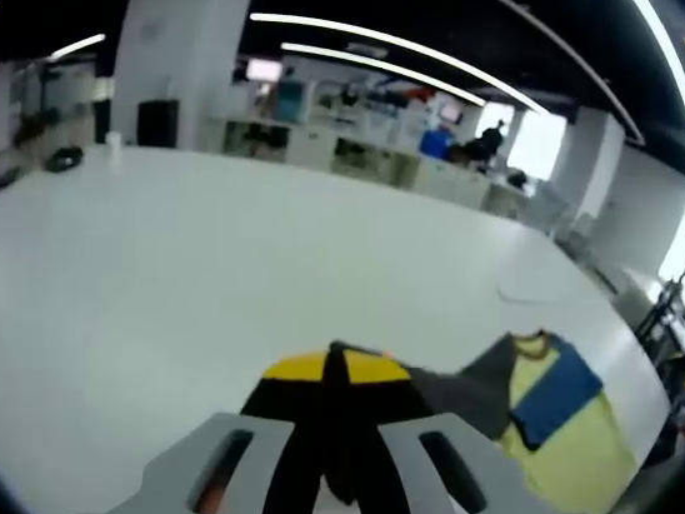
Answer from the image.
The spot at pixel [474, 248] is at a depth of 71.6 cm.
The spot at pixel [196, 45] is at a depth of 146.9 cm.
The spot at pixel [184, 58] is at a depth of 151.0 cm.
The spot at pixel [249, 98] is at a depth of 190.4 cm.
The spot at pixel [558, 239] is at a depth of 262.2 cm.
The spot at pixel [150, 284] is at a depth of 32.2 cm.
